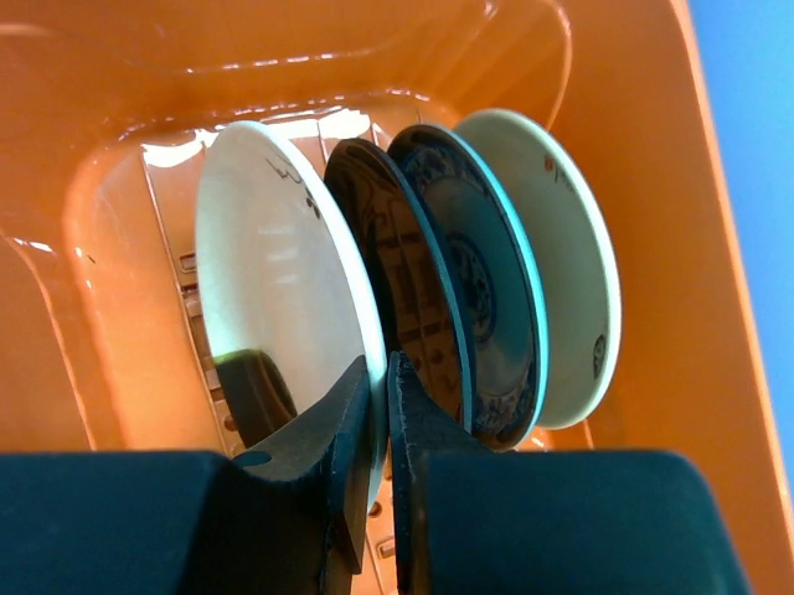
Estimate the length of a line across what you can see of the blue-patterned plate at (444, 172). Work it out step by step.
True span ≈ 11.8 cm
Opposite edges: (437, 126), (529, 430)
Span in the image = √((529 − 437)² + (430 − 126)²) = 318 px
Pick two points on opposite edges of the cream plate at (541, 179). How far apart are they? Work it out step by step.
True span ≈ 11.8 cm
Opposite edges: (512, 111), (595, 406)
Span in the image = √((595 − 512)² + (406 − 111)²) = 306 px
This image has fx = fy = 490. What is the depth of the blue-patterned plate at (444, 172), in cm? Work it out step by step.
Depth = focal length × true span / span in the image = 490 × 11.8 / 318 = 18.2 cm
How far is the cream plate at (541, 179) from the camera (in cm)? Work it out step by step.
Depth = focal length × true span / span in the image = 490 × 11.8 / 306 = 18.9 cm
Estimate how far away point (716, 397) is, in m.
0.201
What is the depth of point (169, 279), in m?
0.256
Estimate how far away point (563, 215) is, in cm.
17.9
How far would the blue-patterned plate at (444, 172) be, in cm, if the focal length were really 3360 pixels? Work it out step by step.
Depth = focal length × true span / span in the image = 3360 × 11.8 / 318 = 124.7 cm
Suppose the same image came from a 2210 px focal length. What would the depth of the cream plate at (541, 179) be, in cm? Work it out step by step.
Depth = focal length × true span / span in the image = 2210 × 11.8 / 306 = 85.2 cm
